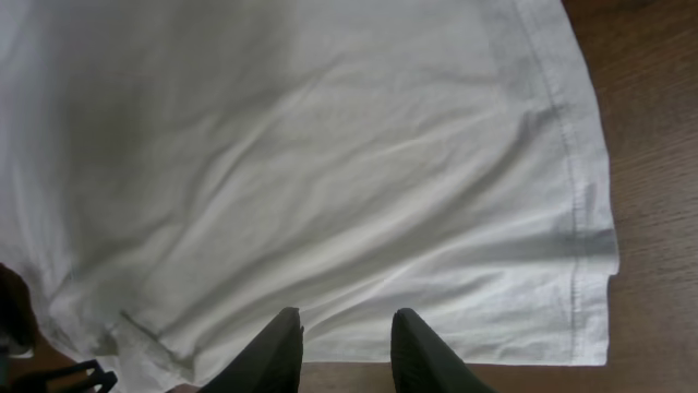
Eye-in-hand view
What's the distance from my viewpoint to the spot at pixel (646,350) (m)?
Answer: 0.222 meters
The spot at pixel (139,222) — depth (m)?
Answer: 0.360 meters
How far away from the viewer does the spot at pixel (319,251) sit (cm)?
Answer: 28.9 centimeters
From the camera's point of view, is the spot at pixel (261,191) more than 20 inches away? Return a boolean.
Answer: False
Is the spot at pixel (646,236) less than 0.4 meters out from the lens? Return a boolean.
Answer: True
